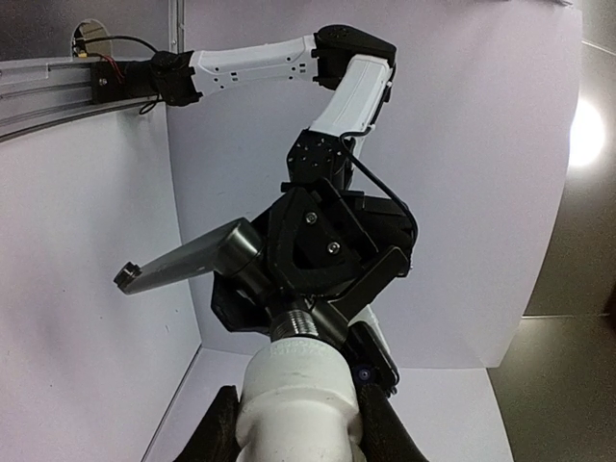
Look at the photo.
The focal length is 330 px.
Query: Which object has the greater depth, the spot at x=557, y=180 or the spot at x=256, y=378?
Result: the spot at x=557, y=180
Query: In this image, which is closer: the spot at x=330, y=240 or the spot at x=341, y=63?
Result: the spot at x=330, y=240
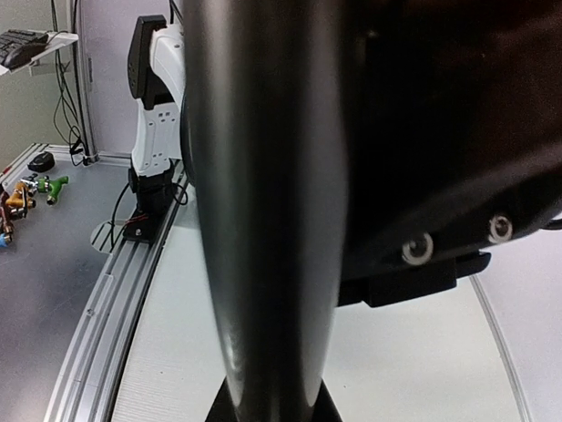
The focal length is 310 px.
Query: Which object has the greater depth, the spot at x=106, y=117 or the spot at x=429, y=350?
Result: the spot at x=106, y=117
